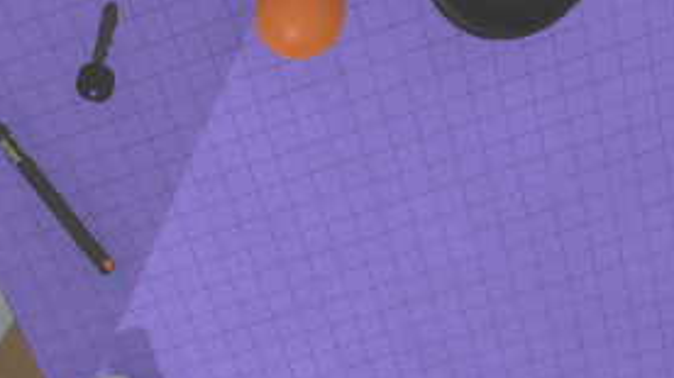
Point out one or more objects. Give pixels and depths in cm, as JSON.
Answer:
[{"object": "pen", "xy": [52, 201], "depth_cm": 36.7}, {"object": "ball", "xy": [299, 10], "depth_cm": 32.6}, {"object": "key", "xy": [98, 69], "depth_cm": 35.8}]

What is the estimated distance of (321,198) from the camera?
15.59 inches

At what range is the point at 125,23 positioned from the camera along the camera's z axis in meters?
0.36

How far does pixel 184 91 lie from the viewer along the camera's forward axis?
370 mm

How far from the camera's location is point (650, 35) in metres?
0.40

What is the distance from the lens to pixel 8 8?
1.140 ft

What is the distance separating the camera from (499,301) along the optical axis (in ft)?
1.40
